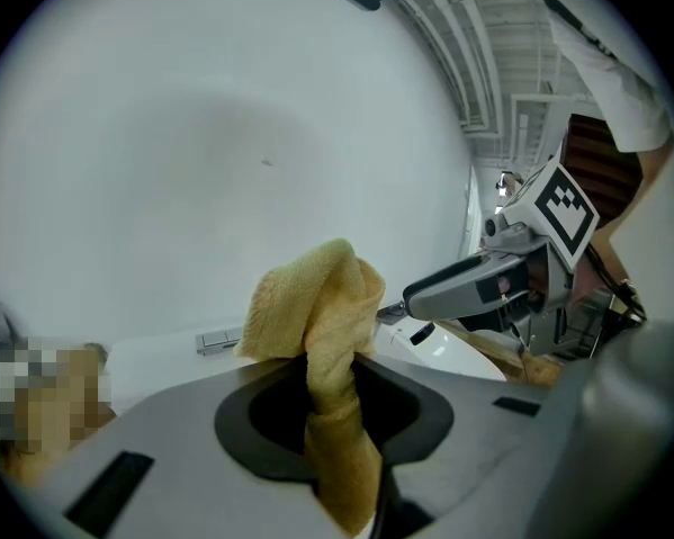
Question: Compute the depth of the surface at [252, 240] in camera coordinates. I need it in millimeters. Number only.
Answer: 368

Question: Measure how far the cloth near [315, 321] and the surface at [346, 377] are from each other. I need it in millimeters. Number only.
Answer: 38

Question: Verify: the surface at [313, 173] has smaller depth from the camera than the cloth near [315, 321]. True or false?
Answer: false

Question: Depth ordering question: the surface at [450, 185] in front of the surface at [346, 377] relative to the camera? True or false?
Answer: false

